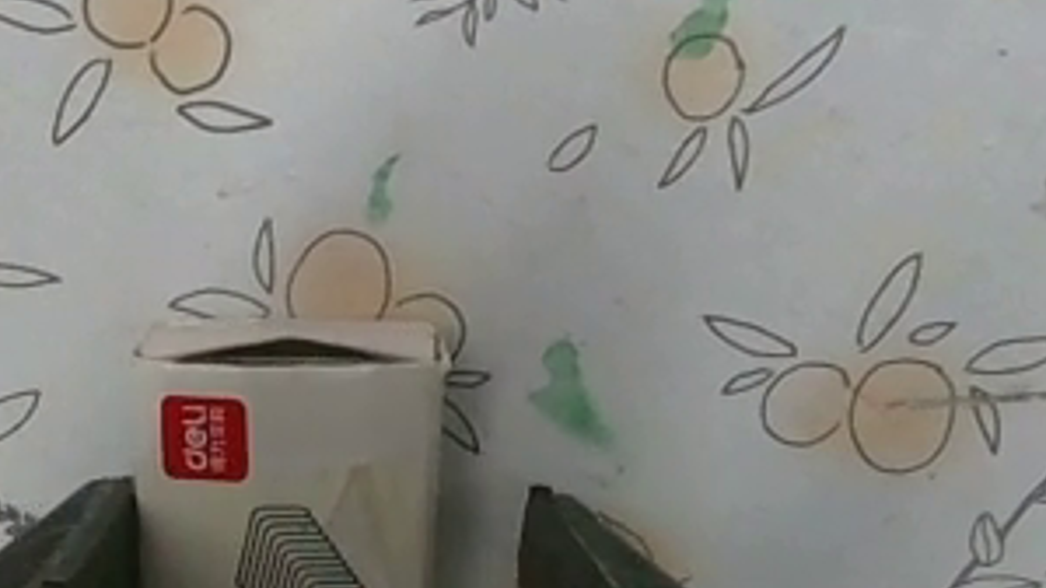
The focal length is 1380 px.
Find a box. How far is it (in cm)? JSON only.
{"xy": [285, 488], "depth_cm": 13.5}
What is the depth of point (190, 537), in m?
0.138
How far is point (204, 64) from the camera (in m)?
0.141
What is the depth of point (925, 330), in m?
0.142
